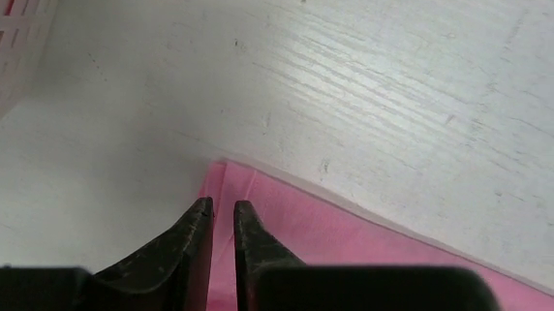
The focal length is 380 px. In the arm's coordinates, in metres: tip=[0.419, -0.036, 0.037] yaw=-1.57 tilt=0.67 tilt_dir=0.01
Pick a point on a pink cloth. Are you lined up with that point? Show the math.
Pink cloth: pixel (323, 233)
Where the gripper would land if it went straight down: (225, 191)
Offset right in the image ≈ 0.045 m
Offset up in the image ≈ -0.021 m
Image right, in the arm's axes = (cos(yaw), sin(yaw)) = (cos(-1.57), sin(-1.57)) = (0.001, -1.000)
Image up, in the arm's axes = (-sin(yaw), cos(yaw)) = (1.000, 0.001)
Move = offset right * image right + offset up * image up = 0.045 * (0.001, -1.000) + (-0.021) * (1.000, 0.001) = (-0.021, -0.045) m
New position = tip + move = (0.419, -0.036) + (-0.021, -0.045) = (0.398, -0.081) m
Length of the move = sqrt((-0.021)^2 + (-0.045)^2) = 0.050 m
Lined up (within 0.02 m)? 0.050 >= 0.02, so no
